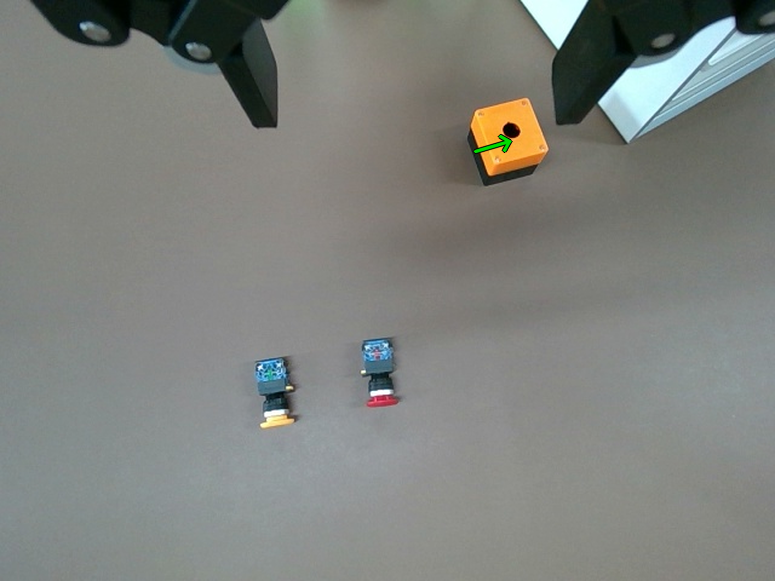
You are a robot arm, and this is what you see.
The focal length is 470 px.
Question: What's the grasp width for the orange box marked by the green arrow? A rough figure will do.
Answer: 9 centimeters

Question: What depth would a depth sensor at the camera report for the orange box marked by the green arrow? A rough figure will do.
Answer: 57 centimeters

